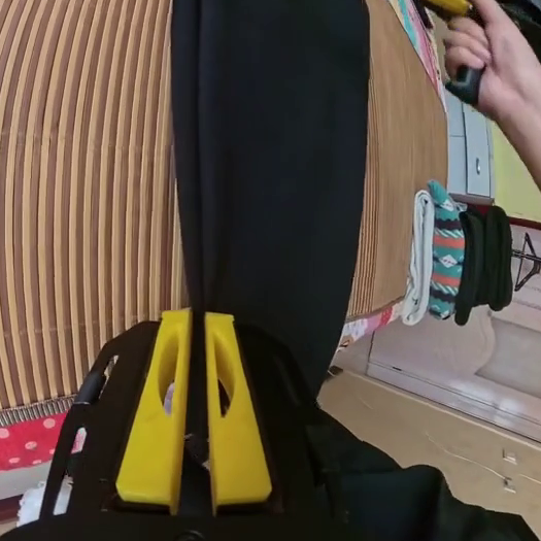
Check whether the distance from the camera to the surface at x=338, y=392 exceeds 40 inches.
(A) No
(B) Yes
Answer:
B
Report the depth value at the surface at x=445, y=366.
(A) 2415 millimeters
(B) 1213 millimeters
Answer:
A
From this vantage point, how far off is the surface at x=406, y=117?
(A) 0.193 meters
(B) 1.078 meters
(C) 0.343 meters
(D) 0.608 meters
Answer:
D
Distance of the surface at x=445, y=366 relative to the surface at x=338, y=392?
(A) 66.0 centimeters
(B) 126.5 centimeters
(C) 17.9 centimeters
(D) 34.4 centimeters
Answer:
B
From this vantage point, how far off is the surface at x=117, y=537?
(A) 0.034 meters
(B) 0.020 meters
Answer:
A
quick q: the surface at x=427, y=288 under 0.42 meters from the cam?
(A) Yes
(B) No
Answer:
B
